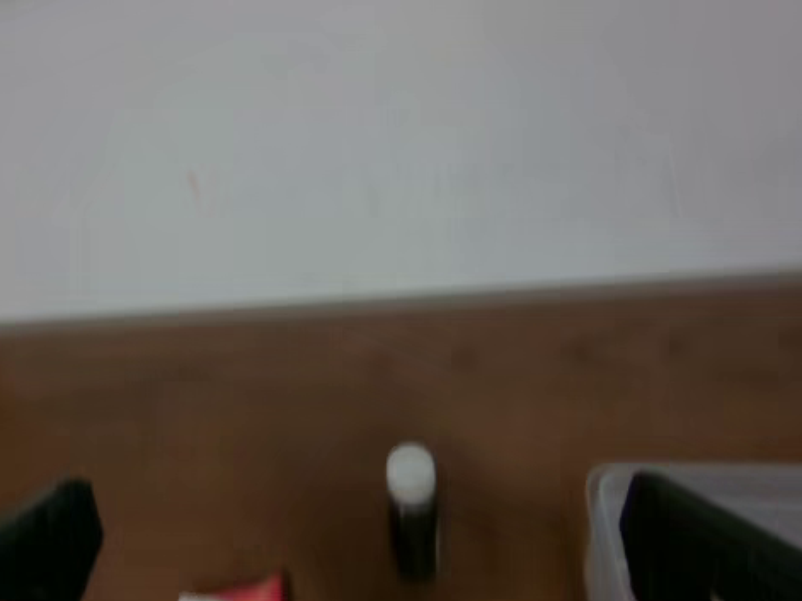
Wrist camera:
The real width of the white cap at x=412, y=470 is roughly one inch.
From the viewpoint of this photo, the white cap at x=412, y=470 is thirteen inches away.
